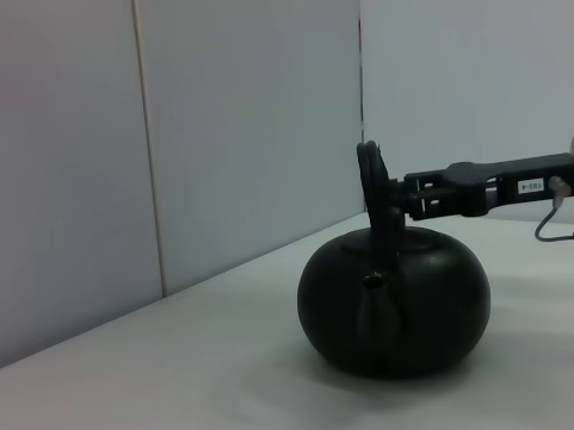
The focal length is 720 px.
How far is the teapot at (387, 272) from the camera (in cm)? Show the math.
Physical span ≈ 11.4 cm
Edge pixels: (310, 341), (434, 231)
Span in pixels = √((434 - 310)² + (341 - 231)²) = 166 px
Depth = focal length × physical span / span in pixels = 720 × 11.4 / 166 = 49.4 cm
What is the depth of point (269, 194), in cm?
83.1
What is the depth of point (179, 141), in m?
0.696
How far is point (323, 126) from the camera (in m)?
0.916
